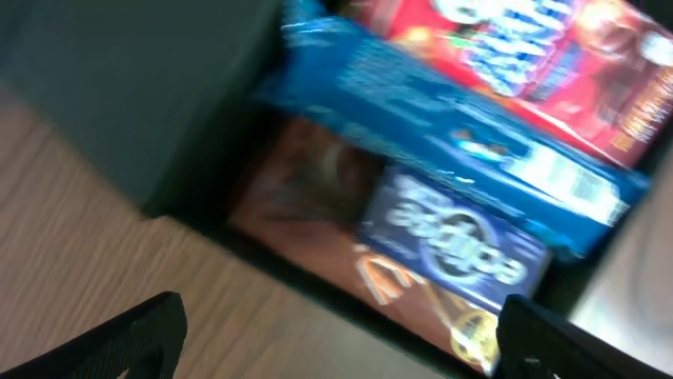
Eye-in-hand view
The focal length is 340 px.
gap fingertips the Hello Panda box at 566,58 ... 143 mm
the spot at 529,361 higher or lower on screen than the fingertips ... lower
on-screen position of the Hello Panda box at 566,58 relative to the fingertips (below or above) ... above
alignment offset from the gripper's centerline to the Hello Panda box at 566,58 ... 98 mm right; 59 mm up
